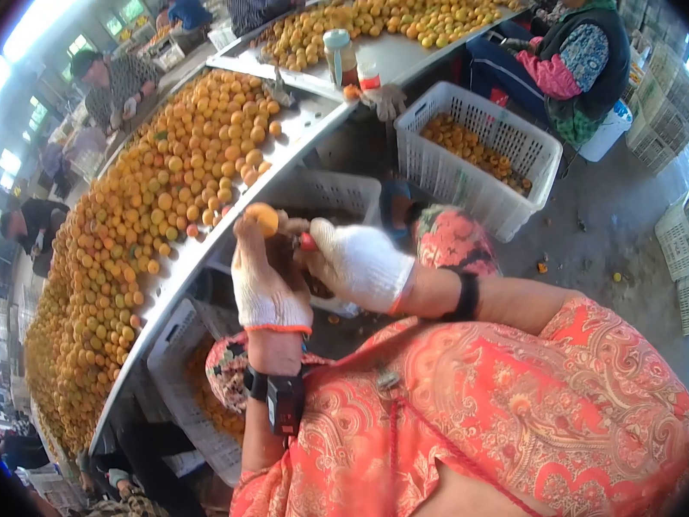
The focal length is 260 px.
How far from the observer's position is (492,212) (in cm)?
77.1

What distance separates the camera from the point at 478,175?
2.229ft

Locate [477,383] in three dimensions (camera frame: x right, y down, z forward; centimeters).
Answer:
(10.1, 9.6, 16.6)

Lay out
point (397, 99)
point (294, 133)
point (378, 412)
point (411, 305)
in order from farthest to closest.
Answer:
point (294, 133) > point (397, 99) > point (411, 305) > point (378, 412)

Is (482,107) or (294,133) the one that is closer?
(294,133)

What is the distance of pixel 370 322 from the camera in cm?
85.7

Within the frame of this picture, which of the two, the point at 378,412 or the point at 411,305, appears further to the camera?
the point at 411,305

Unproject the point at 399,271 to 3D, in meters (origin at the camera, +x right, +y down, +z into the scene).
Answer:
(0.055, 0.013, 0.260)

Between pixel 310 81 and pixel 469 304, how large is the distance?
777 mm

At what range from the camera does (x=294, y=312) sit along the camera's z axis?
25.9 cm

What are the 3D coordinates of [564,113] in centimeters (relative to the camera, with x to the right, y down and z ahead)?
(67.1, -44.0, 49.8)

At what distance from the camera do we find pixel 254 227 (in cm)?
24.5

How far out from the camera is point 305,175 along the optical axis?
0.747 metres

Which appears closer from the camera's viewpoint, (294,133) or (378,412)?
(378,412)

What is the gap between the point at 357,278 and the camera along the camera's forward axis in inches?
9.96

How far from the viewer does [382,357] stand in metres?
0.278

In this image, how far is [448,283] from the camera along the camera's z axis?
0.831ft

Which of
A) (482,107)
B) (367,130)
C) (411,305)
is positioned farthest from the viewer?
(367,130)

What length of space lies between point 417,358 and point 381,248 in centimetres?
11.7

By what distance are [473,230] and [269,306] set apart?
1.273 ft

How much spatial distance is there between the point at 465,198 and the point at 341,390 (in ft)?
2.613

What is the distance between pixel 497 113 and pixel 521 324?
854mm

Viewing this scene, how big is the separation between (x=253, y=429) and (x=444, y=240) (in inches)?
17.19
